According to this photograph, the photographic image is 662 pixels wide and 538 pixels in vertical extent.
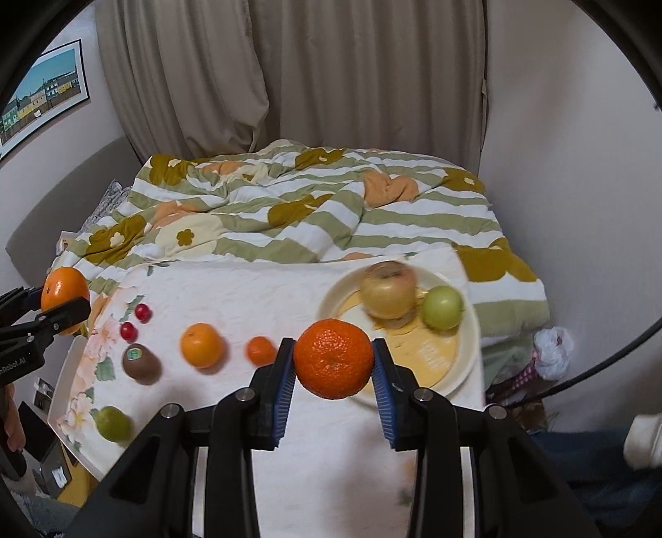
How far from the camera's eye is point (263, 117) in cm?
104.9

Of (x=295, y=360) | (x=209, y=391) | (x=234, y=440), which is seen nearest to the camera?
(x=234, y=440)

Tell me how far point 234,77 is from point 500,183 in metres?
1.356

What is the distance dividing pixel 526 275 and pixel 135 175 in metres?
2.010

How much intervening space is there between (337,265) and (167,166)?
1076mm

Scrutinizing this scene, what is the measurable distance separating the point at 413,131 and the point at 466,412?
1.439 m

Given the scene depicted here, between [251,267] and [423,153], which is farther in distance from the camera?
[423,153]

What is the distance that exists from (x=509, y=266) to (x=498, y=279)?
0.162 feet

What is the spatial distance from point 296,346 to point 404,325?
230mm

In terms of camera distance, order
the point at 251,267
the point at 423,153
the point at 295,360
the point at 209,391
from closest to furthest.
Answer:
the point at 295,360 < the point at 209,391 < the point at 251,267 < the point at 423,153

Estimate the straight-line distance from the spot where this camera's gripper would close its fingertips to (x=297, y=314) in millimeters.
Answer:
218

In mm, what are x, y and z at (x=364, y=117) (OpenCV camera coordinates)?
(174, -871, 1123)

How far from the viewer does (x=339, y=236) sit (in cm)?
69.3

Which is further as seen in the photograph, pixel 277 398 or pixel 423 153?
pixel 423 153

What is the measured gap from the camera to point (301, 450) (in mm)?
226

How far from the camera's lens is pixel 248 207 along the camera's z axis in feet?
2.742

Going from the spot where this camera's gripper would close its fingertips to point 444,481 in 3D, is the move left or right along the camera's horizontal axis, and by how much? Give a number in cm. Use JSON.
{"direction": "right", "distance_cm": 2.5}

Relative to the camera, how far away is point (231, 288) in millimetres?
380

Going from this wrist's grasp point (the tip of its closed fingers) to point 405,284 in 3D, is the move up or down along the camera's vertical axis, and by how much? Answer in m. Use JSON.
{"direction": "up", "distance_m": 0.035}

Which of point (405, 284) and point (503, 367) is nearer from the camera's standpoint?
point (405, 284)

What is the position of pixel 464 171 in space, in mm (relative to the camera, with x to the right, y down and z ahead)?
(608, -512, 965)

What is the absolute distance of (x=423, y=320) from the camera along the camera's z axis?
312 mm

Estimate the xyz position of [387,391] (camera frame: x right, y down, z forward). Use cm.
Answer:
(1.9, 3.6, 7.9)

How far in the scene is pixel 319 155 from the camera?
3.641ft

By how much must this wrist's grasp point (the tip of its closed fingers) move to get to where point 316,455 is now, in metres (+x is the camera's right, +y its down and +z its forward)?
(-0.017, 0.144, 0.092)

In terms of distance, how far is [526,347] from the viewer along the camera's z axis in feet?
1.640

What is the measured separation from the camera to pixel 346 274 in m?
0.336
